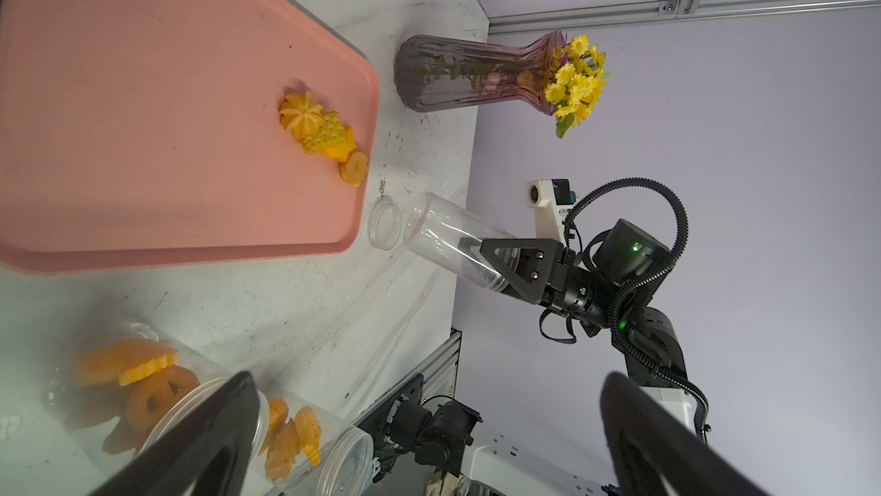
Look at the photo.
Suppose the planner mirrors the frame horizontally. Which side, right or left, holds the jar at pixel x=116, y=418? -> right
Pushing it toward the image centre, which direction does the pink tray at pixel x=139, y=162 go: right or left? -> right
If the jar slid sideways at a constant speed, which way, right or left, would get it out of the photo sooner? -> left
